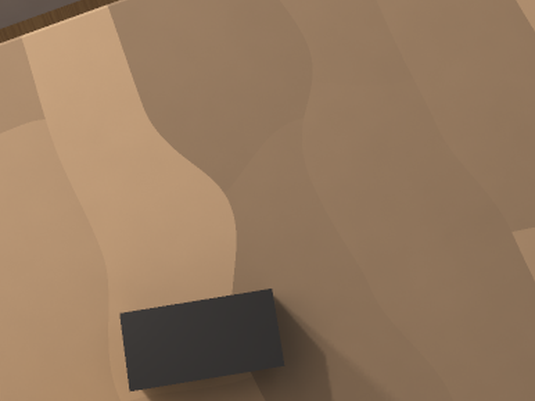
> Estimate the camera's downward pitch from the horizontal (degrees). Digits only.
81
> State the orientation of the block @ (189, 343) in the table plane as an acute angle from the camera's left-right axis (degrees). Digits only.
9
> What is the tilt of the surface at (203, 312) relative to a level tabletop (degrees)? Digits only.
0
